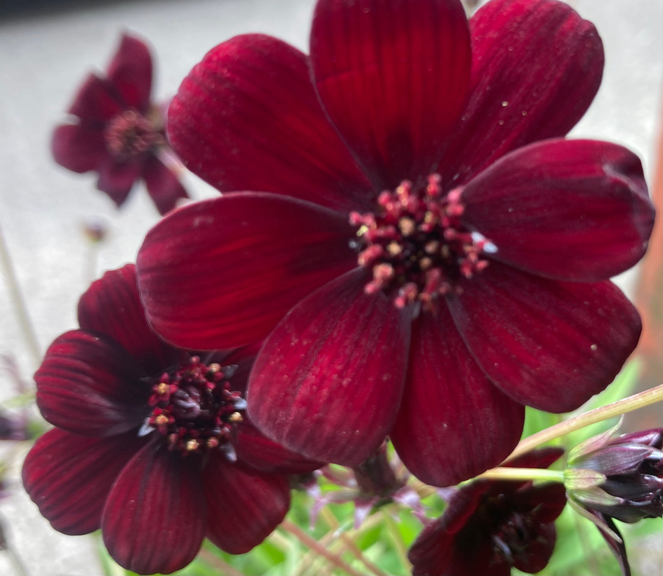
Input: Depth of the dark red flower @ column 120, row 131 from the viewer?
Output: about 0.195 metres
